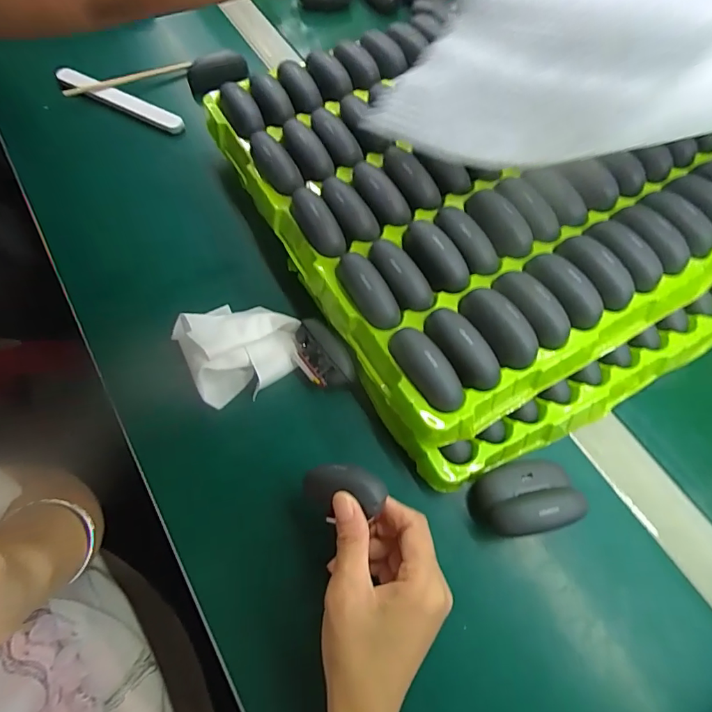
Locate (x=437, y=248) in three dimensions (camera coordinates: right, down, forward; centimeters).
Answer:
(6.2, -8.1, 35.1)

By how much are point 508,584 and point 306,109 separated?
431 mm

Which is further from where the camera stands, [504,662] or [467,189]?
[467,189]

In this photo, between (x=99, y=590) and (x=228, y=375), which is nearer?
(x=228, y=375)

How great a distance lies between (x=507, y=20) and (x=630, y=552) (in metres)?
0.422

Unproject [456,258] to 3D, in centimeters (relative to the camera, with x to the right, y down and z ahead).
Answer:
(7.6, -7.4, 35.5)

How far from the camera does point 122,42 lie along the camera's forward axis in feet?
1.911

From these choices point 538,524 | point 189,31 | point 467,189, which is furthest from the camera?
point 189,31

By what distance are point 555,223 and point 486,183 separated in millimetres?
70

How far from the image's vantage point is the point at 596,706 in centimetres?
29.6

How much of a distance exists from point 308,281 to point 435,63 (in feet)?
0.688

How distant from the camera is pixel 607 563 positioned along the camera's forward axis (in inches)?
13.36

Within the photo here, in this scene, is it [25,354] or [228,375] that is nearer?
[228,375]

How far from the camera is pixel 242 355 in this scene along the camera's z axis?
38.1 cm

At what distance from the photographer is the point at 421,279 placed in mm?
350

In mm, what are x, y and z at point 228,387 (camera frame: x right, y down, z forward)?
(-105, 25, 384)

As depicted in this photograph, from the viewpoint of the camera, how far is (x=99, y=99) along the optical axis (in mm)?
522

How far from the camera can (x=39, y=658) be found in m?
0.268

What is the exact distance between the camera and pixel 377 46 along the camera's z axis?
0.469 metres

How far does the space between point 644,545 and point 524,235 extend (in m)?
0.246

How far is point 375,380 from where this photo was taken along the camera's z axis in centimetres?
35.2

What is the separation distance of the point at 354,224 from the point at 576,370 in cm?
20.6

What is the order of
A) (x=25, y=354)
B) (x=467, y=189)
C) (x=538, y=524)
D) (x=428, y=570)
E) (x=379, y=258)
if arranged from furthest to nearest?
(x=25, y=354)
(x=467, y=189)
(x=379, y=258)
(x=538, y=524)
(x=428, y=570)
